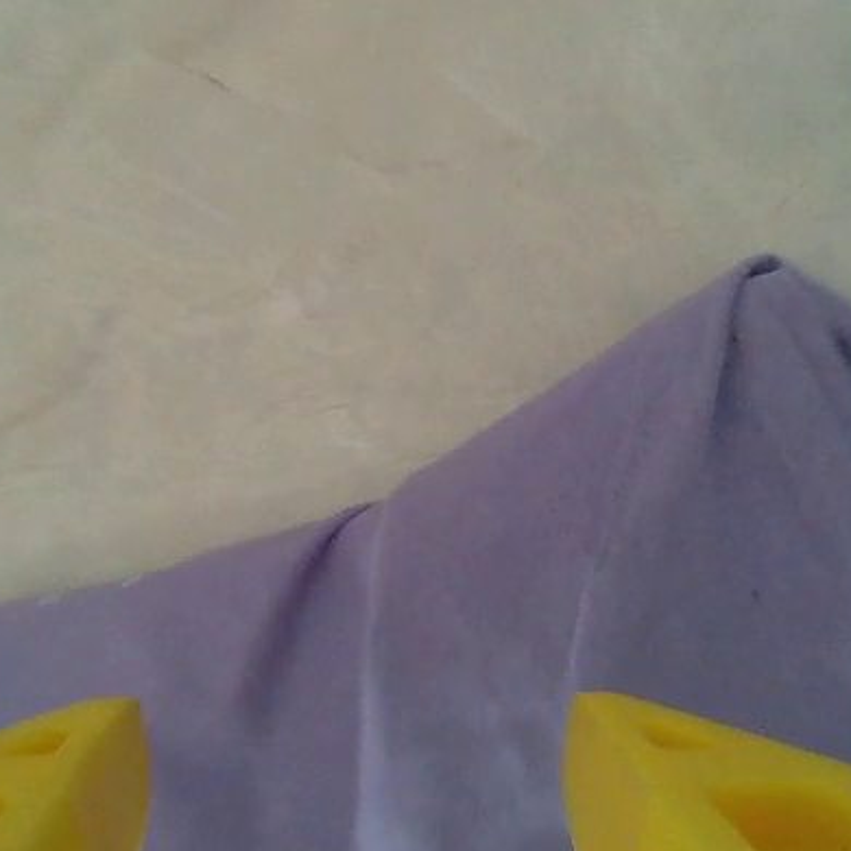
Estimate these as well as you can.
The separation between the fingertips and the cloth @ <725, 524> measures 9.6 cm.
